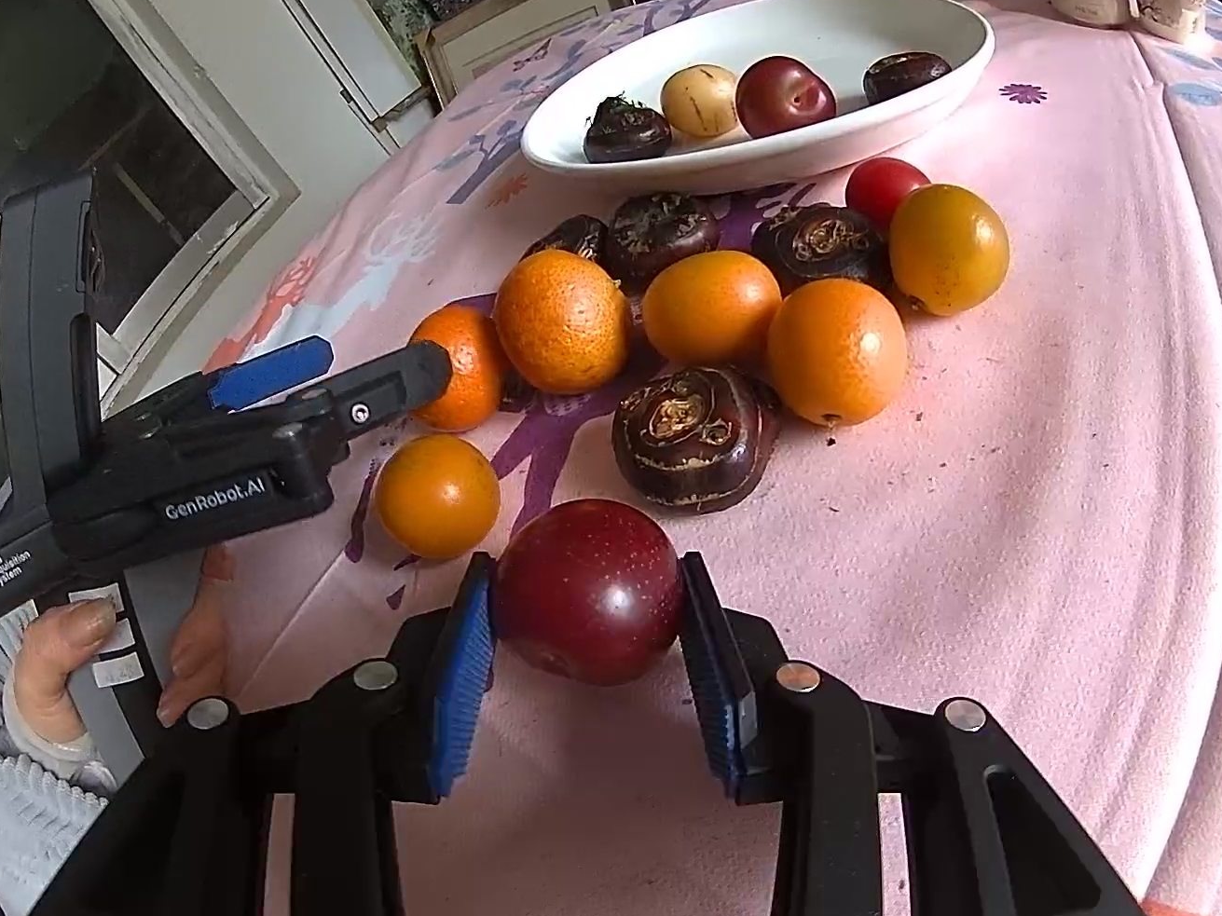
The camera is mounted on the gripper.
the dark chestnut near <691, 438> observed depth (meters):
0.135
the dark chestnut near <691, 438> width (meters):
0.041
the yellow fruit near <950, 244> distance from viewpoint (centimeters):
12.4
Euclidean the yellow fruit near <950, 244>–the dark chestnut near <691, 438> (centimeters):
8.7
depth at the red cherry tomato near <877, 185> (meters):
0.157
